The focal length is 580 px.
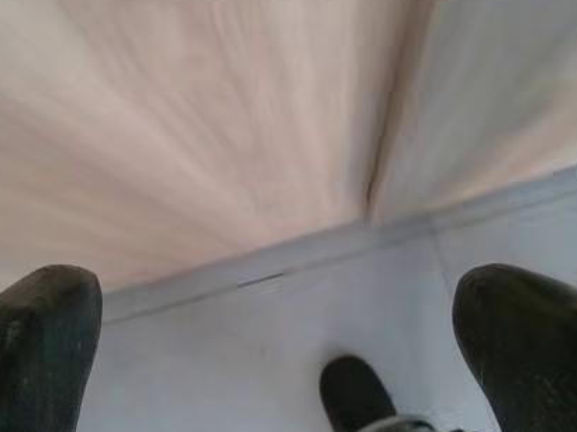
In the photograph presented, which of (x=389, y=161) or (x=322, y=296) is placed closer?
(x=389, y=161)

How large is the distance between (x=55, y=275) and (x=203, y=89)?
139 mm

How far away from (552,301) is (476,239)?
60.0 cm

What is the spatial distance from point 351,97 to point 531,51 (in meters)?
0.08

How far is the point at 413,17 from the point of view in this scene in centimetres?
21.3

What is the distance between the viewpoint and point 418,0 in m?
0.20

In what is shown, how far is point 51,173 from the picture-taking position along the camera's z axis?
0.25 m

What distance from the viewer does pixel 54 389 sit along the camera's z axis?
73 mm

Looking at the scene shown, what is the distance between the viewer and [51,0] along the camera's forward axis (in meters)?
0.14

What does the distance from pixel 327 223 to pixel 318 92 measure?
353 millimetres

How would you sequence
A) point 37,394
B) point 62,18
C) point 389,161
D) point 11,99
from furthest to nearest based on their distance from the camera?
point 389,161 → point 11,99 → point 62,18 → point 37,394

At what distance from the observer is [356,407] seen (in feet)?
1.94

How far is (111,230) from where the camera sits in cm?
36.9

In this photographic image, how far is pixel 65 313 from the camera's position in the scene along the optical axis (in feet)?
0.26

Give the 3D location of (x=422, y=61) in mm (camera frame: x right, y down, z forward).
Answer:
(55, -64, 246)

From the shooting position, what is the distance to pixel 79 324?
0.09 m

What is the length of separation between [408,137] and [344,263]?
13.45 inches

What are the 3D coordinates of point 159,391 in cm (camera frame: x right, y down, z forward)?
(-15.1, 20.5, 64.4)

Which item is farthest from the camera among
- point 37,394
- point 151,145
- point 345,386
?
point 345,386

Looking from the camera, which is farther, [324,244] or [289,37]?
[324,244]

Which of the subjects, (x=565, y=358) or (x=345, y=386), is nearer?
(x=565, y=358)

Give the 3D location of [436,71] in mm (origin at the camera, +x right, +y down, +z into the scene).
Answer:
(63, -62, 253)

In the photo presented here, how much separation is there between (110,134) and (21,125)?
0.04m
